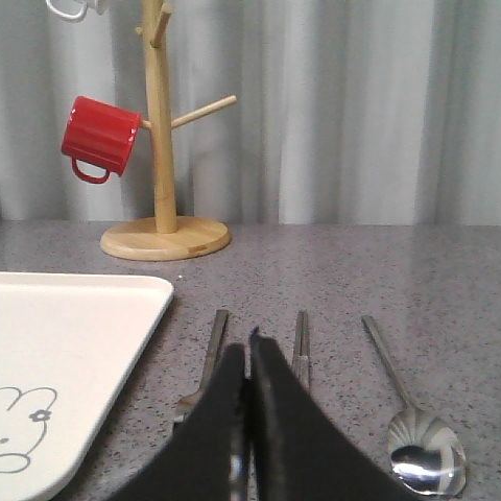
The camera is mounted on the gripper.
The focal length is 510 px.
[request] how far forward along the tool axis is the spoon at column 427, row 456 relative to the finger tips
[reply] 10.2 cm
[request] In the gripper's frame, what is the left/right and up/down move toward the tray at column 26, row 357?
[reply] 15.0 cm to the left / 12.8 cm down
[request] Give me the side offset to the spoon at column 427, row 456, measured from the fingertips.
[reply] 8.6 cm to the right
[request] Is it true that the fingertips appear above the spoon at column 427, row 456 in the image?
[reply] Yes
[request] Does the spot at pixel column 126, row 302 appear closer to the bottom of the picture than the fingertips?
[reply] No
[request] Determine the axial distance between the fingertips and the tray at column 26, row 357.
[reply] 20.1 cm
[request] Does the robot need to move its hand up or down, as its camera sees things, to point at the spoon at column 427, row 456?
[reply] Down
